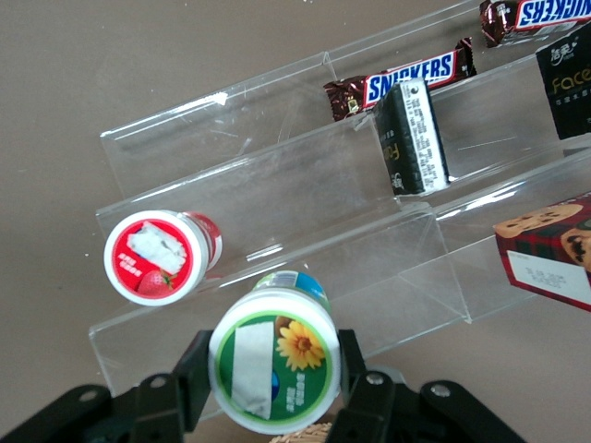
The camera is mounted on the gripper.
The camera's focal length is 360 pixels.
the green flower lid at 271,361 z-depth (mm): 141
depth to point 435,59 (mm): 322
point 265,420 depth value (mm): 140
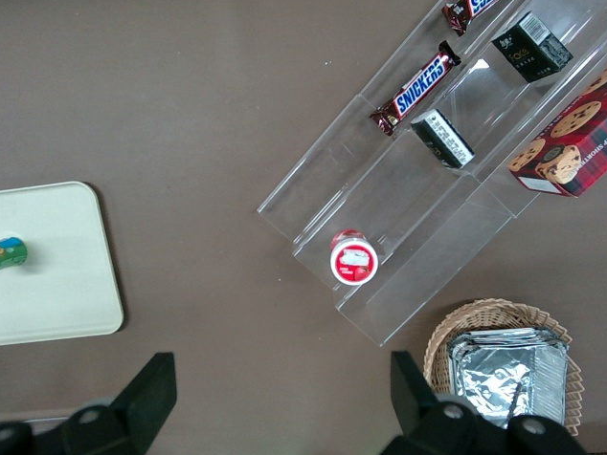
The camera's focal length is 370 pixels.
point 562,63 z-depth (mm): 399
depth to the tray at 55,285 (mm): 638
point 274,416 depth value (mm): 660
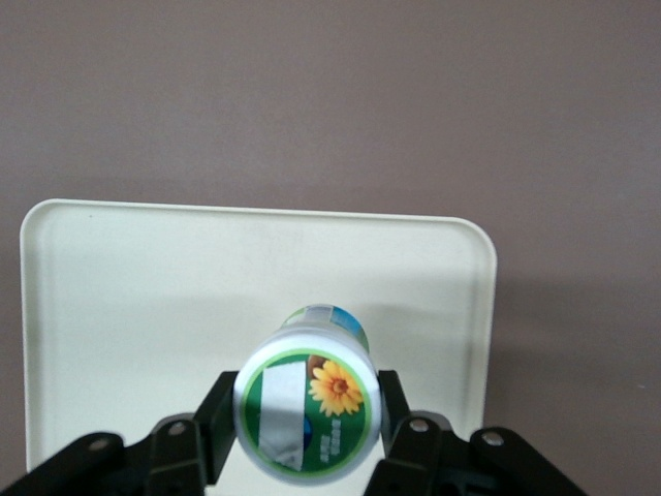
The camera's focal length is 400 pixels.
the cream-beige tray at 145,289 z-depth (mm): 338
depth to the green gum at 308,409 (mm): 135
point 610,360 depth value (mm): 306
